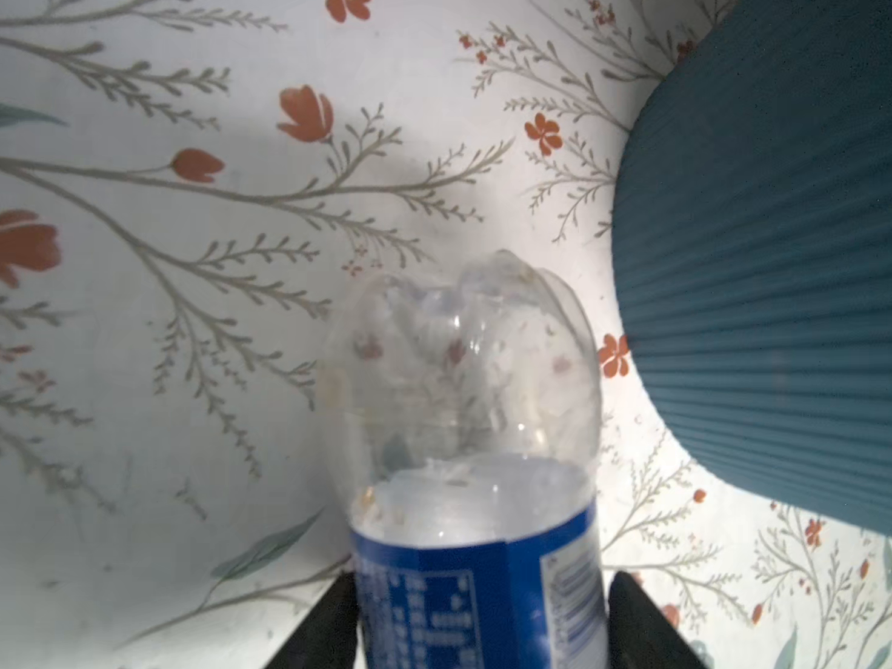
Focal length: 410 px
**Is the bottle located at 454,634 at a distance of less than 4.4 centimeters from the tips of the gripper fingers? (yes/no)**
Yes.

